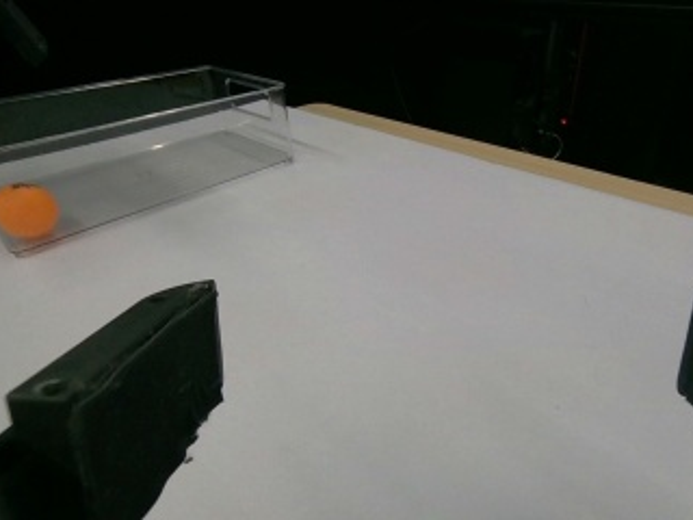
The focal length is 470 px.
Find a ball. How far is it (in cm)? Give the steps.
Location: (22, 209)
Opposite edges: (24, 185), (24, 241)
Size in the image = 241 − 185 = 56 px
Physical size ≈ 4.3 cm
Distance = focal length × physical size ÷ size in the image = 470 × 4.3 ÷ 56 = 36.1 cm
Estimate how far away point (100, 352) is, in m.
0.061
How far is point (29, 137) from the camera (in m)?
0.445
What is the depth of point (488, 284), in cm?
30.2
